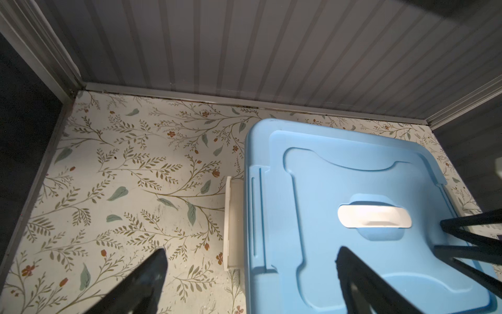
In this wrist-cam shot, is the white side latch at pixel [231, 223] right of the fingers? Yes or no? No
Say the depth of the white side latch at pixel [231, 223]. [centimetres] 19.3
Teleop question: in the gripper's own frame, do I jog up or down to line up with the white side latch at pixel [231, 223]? down
